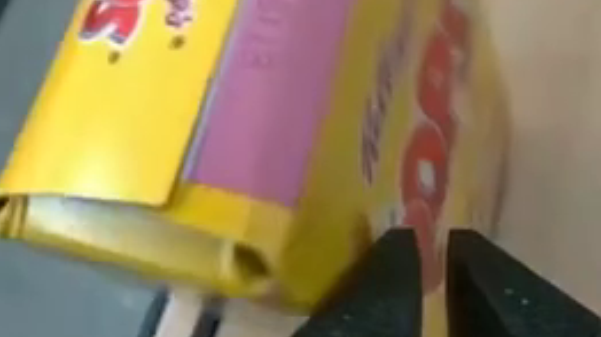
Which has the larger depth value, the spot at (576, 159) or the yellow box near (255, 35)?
the spot at (576, 159)
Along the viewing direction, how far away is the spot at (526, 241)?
19cm
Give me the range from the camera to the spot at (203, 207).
10cm
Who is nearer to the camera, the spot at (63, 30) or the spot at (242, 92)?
the spot at (242, 92)
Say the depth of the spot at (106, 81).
11cm
